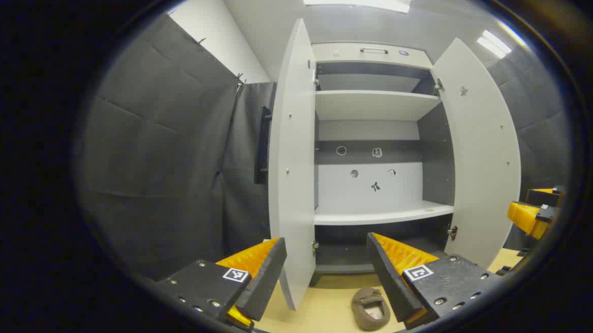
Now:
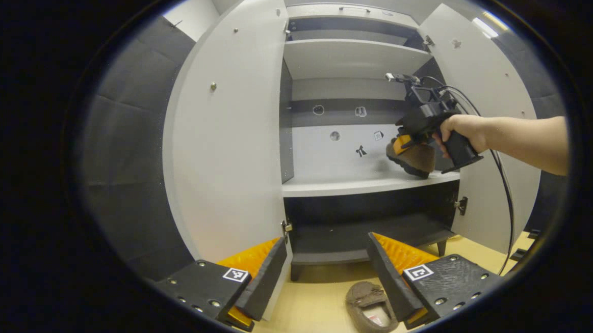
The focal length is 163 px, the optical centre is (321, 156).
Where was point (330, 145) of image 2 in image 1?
[350, 181]
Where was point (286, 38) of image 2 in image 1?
[316, 87]
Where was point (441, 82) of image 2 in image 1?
[447, 127]
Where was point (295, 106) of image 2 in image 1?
[322, 146]
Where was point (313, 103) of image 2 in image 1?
[337, 144]
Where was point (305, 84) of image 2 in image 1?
[330, 125]
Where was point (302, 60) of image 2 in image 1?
[329, 107]
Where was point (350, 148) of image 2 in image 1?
[367, 184]
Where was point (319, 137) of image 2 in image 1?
[342, 174]
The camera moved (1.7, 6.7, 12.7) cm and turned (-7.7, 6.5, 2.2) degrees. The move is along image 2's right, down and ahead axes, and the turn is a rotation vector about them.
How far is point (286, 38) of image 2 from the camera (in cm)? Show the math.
In image 1: (316, 87)
Lens distortion: too large to triangulate
Estimated depth: about 38.9 cm
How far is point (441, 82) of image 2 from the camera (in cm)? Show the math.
In image 1: (447, 127)
Lens distortion: too large to triangulate
Estimated depth: about 36.7 cm
